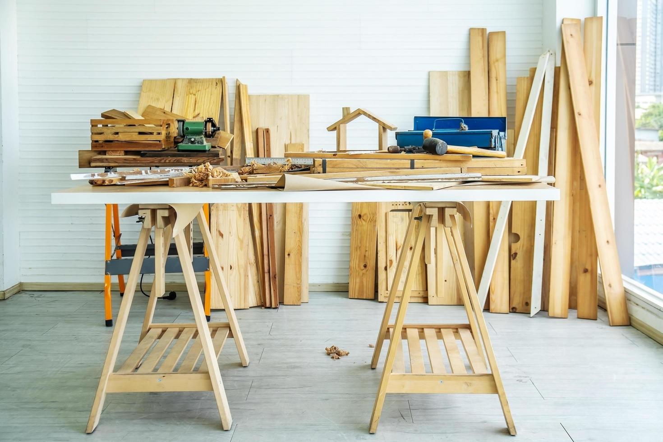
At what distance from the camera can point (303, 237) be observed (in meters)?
4.74

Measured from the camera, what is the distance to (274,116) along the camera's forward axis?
481 centimetres

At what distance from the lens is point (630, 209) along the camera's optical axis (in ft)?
13.8

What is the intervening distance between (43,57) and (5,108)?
0.53m

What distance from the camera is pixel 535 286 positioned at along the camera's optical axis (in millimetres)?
4332

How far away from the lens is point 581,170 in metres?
4.31

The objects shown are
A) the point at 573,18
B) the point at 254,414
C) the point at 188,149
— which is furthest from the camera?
the point at 573,18

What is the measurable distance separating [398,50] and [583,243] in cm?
212

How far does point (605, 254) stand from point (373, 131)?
6.62 feet

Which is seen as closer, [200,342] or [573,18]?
[200,342]

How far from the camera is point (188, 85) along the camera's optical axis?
475 centimetres

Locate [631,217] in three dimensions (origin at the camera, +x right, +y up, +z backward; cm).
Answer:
(217, 3, -420)

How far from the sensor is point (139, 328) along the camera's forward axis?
4.03 metres

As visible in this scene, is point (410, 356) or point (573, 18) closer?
point (410, 356)

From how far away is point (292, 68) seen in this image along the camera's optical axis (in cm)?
483

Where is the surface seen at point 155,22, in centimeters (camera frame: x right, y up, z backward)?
(-145, 164, -479)

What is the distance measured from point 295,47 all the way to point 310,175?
102 inches

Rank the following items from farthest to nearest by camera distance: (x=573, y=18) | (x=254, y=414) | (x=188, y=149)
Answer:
(x=573, y=18) > (x=188, y=149) > (x=254, y=414)

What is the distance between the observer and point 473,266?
4598mm

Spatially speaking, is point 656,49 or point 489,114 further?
point 489,114

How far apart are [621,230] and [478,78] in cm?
160

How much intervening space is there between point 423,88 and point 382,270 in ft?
5.10

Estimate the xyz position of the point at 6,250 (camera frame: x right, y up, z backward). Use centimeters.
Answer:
(-268, -24, -479)
